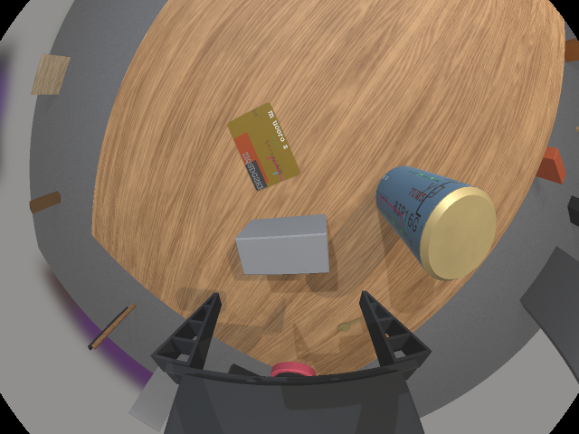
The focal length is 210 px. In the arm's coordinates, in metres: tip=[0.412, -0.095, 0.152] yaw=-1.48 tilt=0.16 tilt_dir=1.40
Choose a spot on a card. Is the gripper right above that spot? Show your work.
Card: pixel (263, 146)
Spot straight below the gripper: (299, 255)
Error right in the image ≈ -0.045 m
Error up in the image ≈ 0.095 m
Image right, in the arm's axes = (cos(yaw), sin(yaw)) = (cos(-1.48), sin(-1.48)) = (0.091, -0.996)
Image up, in the arm's axes = (-sin(yaw), cos(yaw)) = (0.996, 0.091)
Move = error right × image right + error up × image up = -0.045 × (0.091, -0.996) + 0.095 × (0.996, 0.091) = (0.091, 0.053) m
Goal = tip + move = (0.412, -0.095) + (0.091, 0.053) = (0.503, -0.042) m
Length of the move = √(0.091² + 0.053²) = 0.105 m
Lined up (within 0.02 m)? 0.105 ≥ 0.02, so no
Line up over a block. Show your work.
Block: pixel (284, 246)
Spot straight below the gripper: (299, 255)
Error right in the image ≈ -0.013 m
Error up in the image ≈ 0.008 m
Image right, in the arm's axes = (cos(yaw), sin(yaw)) = (cos(-1.48), sin(-1.48)) = (0.091, -0.996)
Image up, in the arm's axes = (-sin(yaw), cos(yaw)) = (0.996, 0.091)
Move = error right × image right + error up × image up = -0.013 × (0.091, -0.996) + 0.008 × (0.996, 0.091) = (0.007, 0.014) m
Goal = tip + move = (0.412, -0.095) + (0.007, 0.014) = (0.419, -0.081) m
Length of the move = √(0.007² + 0.014²) = 0.016 m
Lined up before the move (within 0.02 m)? 0.016 < 0.02, so yes
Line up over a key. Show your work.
Key: pixel (346, 325)
Spot straight below the gripper: (299, 255)
Error right in the image ≈ 0.070 m
Error up in the image ≈ -0.152 m
Image right, in the arm's axes = (cos(yaw), sin(yaw)) = (cos(-1.48), sin(-1.48)) = (0.091, -0.996)
Image up, in the arm's axes = (-sin(yaw), cos(yaw)) = (0.996, 0.091)
Move = error right × image right + error up × image up = 0.070 × (0.091, -0.996) + (-0.152) × (0.996, 0.091) = (-0.145, -0.084) m
Goal = tip + move = (0.412, -0.095) + (-0.145, -0.084) = (0.267, -0.179) m
Length of the move = √((-0.145)² + (-0.084)²) = 0.168 m
Lined up before the move (within 0.02 m)? 0.168 ≥ 0.02, so no
